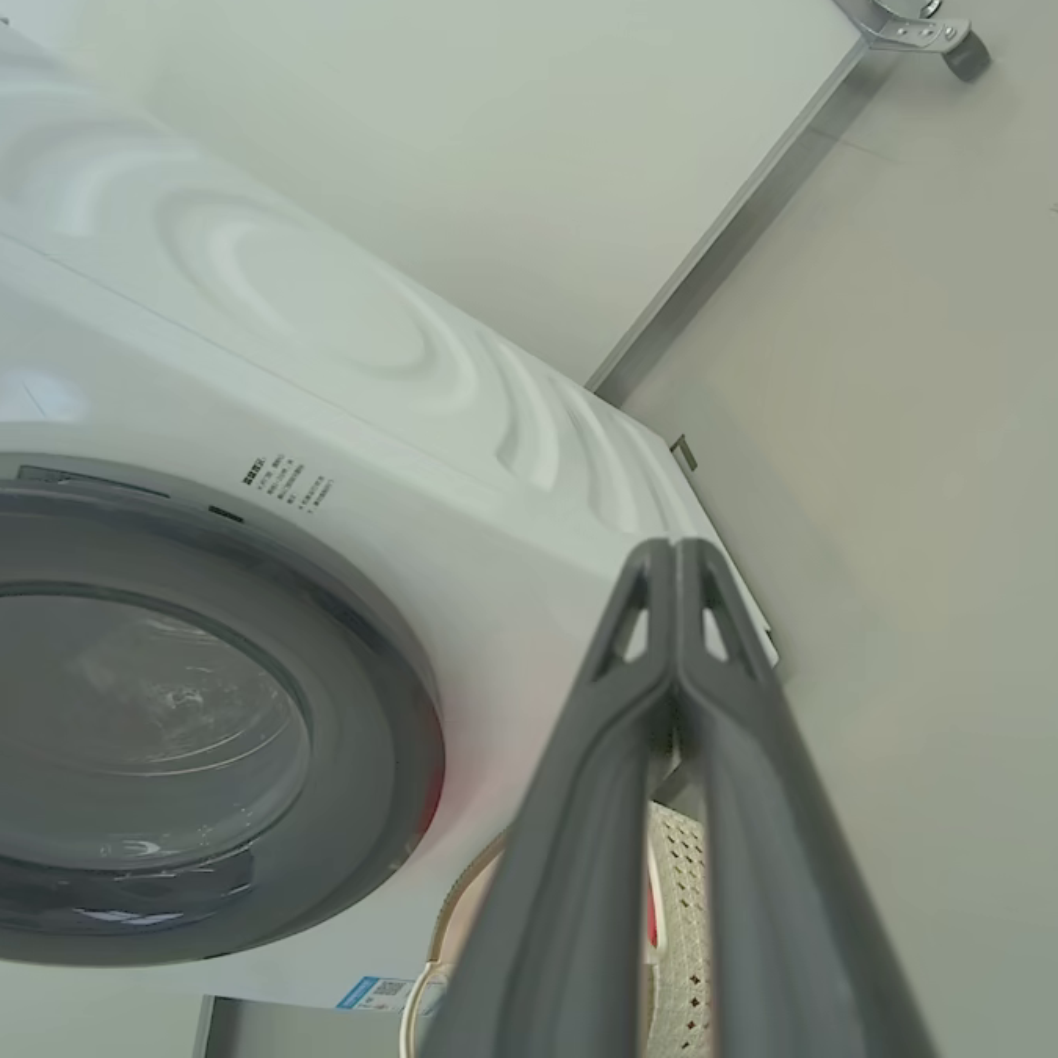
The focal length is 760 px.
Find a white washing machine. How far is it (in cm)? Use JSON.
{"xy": [141, 535], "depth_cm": 45.3}
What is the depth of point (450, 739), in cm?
64.3
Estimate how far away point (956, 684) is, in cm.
58.1
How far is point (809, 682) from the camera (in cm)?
69.8
